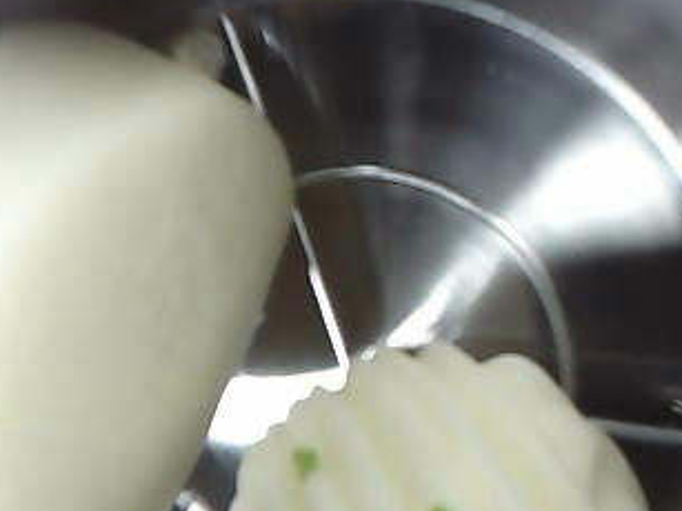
1. If you measured straight from the spot at pixel (x=245, y=187) to the plain bun near (x=23, y=287) with a ruler, what would you get?
It comes to 0.027m.
2. How far does the camera sit from the plain bun near (x=23, y=287)?
0.098m from the camera.
3. How far off is the spot at pixel (x=1, y=461) from whoever took this picture?
0.105m or so.
4. closest to cam between the spot at pixel (x=43, y=485) and the spot at pixel (x=416, y=325)?
Looks like the spot at pixel (x=43, y=485).
5. What's the depth to the spot at pixel (x=245, y=187)?
That's 0.113m.
6. Estimate the real-world distance between the spot at pixel (x=43, y=485) and the spot at pixel (x=3, y=381).
0.014m
7. Is the spot at pixel (x=467, y=378) less than 0.18m out from the lens? Return a boolean.
True
8. Tell me the distance between the camera and the spot at pixel (x=3, y=381).
0.101m.
